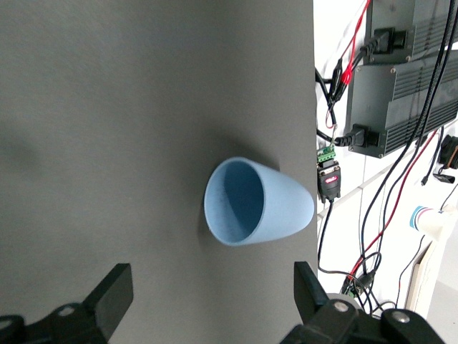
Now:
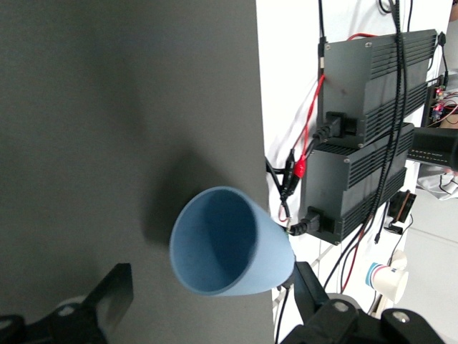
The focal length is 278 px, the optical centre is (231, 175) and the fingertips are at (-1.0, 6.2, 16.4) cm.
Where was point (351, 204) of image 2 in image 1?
[395, 118]
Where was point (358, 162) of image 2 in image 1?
[405, 74]
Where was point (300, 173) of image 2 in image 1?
[346, 80]
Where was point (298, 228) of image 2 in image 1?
[343, 139]
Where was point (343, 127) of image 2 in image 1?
[391, 42]
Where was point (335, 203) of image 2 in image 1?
[380, 116]
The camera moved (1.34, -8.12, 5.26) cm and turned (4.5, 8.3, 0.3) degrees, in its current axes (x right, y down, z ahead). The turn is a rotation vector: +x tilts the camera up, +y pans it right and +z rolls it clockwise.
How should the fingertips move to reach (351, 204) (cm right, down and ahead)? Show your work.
Same point in image 1: (395, 118)
Lens distortion: small
Without the rotation = (395, 118) rotated by (-4.5, -8.3, -0.3) degrees = (343, 143)
Shift in y = 143 - 204 = -61 px
Pixels from centre = 143 - 175 = -32 px
Depth = (focal length * move down - pixels from centre * move ahead) / shift = (278 * (-8.12) - (-32) * 5.26) / (-61) = (-2257.36 - (-168.32)) / (-61) = -2089.04 / (-61) = 34.2 cm
Right of the camera ≈ 14.9 cm
Down from the camera ≈ 3.7 cm
From the fingertips = (right, down, depth) - fingertips = (14.9, 3.7, 34.2) - (-1.0, 6.2, 16.4) = (15.9, -2.5, 17.8) cm
Is that point where the fingertips would close? no
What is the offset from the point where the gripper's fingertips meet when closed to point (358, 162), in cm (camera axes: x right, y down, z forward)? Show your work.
Same point in image 1: (405, 74)
Lens distortion: small
Without the rotation = (405, 74) rotated by (-4.5, -8.3, -0.3) degrees = (350, 104)
Shift in y = 104 - 162 = -58 px
Pixels from centre = 104 - 175 = -71 px
Depth = (focal length * move down - pixels from centre * move ahead) / shift = (278 * (-8.12) - (-71) * 5.26) / (-58) = (-2257.36 - (-373.46)) / (-58) = -1883.9 / (-58) = 32.5 cm
Right of the camera = (x - centre x) * depth / focal length = (358 - 231) * 32.5 / 278 = 14.8 cm
Down from the camera = (y - centre y) * depth / focal length = (162 - 175) * 32.5 / 278 = -1.5 cm
From the fingertips = (right, down, depth) - fingertips = (14.8, -1.5, 32.5) - (-1.0, 6.2, 16.4) = (15.8, -7.7, 16.1) cm
Is that point where the fingertips would close? no
